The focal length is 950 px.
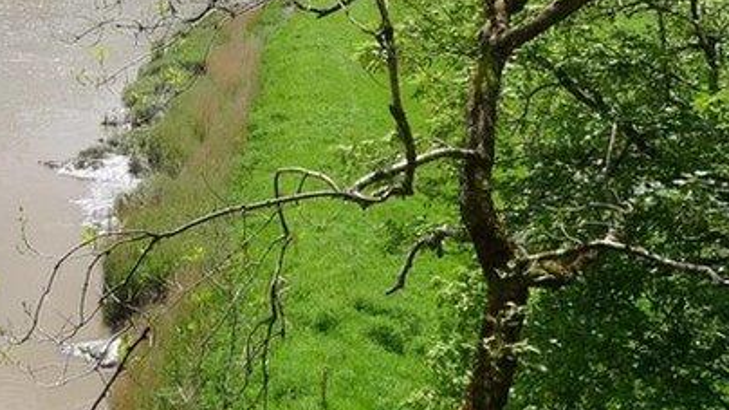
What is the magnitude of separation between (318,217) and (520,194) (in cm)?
837

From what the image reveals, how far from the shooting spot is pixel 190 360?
1047 centimetres

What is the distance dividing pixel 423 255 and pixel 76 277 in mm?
5022

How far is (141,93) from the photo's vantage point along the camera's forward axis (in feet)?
72.4

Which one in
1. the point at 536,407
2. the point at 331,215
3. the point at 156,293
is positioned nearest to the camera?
the point at 536,407

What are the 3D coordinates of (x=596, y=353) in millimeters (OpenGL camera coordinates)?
(1319, -850, -5893)

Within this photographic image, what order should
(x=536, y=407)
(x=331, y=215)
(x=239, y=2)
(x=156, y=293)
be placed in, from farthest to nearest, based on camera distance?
(x=331, y=215), (x=156, y=293), (x=536, y=407), (x=239, y=2)

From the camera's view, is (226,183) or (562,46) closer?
(562,46)

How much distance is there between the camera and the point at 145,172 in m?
17.9

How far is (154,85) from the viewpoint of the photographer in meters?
22.2

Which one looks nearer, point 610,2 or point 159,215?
point 610,2

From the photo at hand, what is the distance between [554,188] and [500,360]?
163 cm

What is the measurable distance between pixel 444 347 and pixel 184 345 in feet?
14.5

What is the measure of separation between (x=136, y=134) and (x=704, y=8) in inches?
547

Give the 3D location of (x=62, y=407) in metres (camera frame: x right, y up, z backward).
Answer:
(-3.60, -2.41, -11.13)

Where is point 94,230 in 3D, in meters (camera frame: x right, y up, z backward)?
(-1.30, -0.12, -4.48)

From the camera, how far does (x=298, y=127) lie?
18.4 metres

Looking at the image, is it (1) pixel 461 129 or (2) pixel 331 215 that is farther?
(2) pixel 331 215

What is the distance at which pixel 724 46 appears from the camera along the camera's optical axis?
729cm

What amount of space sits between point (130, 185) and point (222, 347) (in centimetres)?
770

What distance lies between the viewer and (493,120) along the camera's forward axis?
212 inches

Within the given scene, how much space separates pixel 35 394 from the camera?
37.0ft

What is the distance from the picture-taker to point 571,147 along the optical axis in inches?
262
